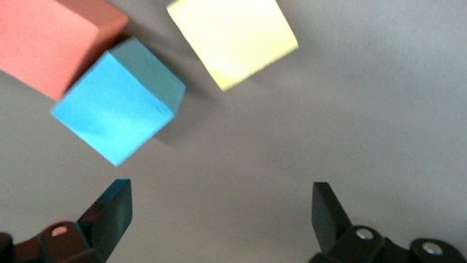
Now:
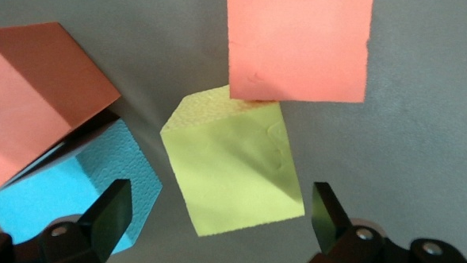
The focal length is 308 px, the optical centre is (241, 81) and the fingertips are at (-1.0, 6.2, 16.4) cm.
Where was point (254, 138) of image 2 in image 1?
out of view
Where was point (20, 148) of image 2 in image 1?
[65, 59]
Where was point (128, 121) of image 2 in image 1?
[140, 38]
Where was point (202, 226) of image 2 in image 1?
[222, 76]
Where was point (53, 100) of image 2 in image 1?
[79, 13]
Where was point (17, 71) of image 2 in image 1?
out of view
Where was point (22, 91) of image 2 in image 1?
[53, 10]
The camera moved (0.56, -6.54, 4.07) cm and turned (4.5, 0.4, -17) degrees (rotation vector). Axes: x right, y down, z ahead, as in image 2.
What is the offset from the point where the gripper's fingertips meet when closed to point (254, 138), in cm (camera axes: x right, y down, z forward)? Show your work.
In image 1: out of view, so can't triangulate
Estimated depth ≈ 14.8 cm
Right of the camera = (x - centre x) * depth / focal length = (254 - 241) * 14.8 / 308 = 0.6 cm
Down from the camera = (y - centre y) * depth / focal length = (138 - 81) * 14.8 / 308 = 2.7 cm
From the fingertips = (right, down, depth) - fingertips = (0.6, 2.7, 14.8) - (-1.0, 6.2, 16.4) = (1.6, -3.5, -1.6) cm
Would the fingertips close on that exact spot? no
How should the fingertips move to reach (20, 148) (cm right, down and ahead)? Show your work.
In image 1: (65, 59)
Lens distortion: small
Corrected for the turn = (65, 59) rotated by (-4.5, -0.4, 17) degrees = (74, 32)
Disparity in y = 32 - 148 = -116 px
Pixels from centre = 32 - 81 = -49 px
Depth = (focal length * move down - pixels from centre * move ahead) / disparity = (308 * (-6.54) - (-49) * 4.07) / (-116) = (-2014.32 - (-199.43)) / (-116) = -1814.89 / (-116) = 15.6 cm
Right of the camera ≈ -11.4 cm
Down from the camera ≈ 3.4 cm
From the fingertips = (right, down, depth) - fingertips = (-11.4, 3.4, 15.6) - (-1.0, 6.2, 16.4) = (-10.4, -2.8, -0.8) cm
Would the fingertips close on that exact spot? no
